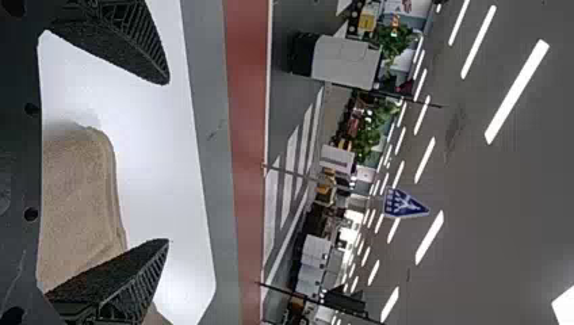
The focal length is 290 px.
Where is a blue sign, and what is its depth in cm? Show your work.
Pixel: (401, 206)
Opposite edges: (383, 203), (421, 203)
Size in pixels = 421 - 383 = 38 px
Physical size ≈ 42.0 cm
Distance = focal length × physical size / size in pixels = 290 × 42.0 / 38 = 320.5 cm
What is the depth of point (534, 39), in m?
3.369
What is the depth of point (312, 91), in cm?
564.5
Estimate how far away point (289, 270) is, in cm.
862.1
